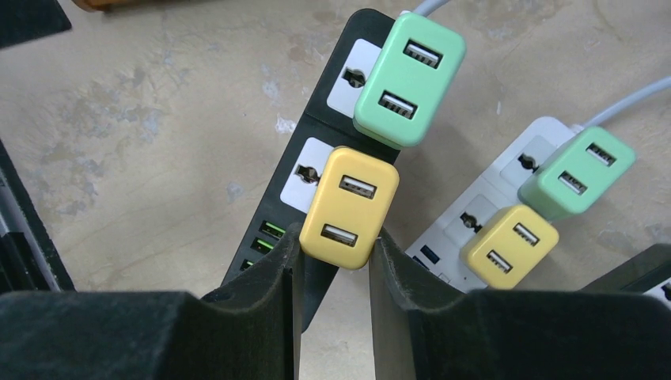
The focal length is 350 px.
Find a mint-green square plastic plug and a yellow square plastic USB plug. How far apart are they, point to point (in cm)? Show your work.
Mint-green square plastic plug: at (407, 79), depth ≈ 11.1 cm
Yellow square plastic USB plug: at (350, 207), depth ≈ 11.8 cm
Difference in the image plane ≈ 4.6 cm
Depth difference = 11.8 - 11.1 = 0.7 cm
Total distance = √(difference in the image plane² + depth difference²) = √(4.6² + 0.7²) = 4.7 cm
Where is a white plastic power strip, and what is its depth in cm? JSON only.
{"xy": [498, 178], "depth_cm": 20.9}
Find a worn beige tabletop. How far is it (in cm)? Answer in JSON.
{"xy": [158, 119], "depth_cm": 31.3}
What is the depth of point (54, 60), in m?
0.353
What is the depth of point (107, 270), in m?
0.308
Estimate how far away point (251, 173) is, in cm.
28.4
